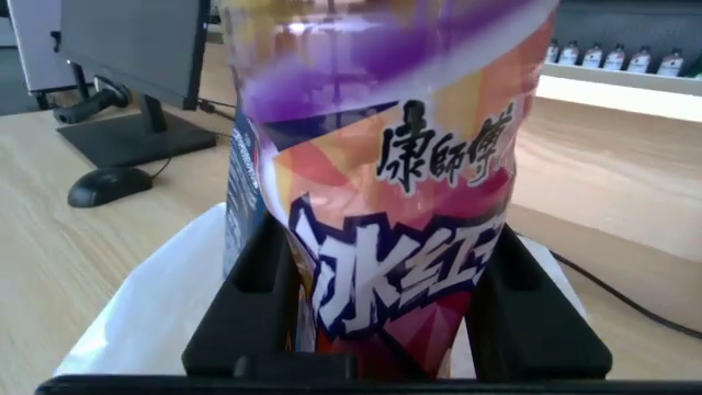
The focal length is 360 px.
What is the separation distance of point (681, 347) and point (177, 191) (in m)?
0.47

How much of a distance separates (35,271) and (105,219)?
7.3cm

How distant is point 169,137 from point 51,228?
0.21 meters

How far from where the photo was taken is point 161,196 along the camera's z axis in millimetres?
383

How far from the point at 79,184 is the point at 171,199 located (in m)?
0.09

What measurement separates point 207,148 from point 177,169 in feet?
0.22

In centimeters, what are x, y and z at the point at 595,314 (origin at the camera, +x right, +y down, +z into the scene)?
(20.1, 9.4, 29.3)

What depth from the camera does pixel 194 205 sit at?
37.2 centimetres

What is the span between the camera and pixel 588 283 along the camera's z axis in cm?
32.7

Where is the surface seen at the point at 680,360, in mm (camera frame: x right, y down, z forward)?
(236, 115, 257)

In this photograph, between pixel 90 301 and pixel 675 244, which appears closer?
pixel 90 301

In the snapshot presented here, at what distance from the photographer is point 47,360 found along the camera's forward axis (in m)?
0.22

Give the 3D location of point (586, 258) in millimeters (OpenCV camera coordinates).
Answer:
(237, 59, 359)

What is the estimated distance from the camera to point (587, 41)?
1596 mm

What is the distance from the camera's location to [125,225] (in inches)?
13.19

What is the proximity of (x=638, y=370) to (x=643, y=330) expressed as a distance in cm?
4.1

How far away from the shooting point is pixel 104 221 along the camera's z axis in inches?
13.38

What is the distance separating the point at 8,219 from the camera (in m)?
0.34

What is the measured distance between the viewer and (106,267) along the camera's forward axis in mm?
287
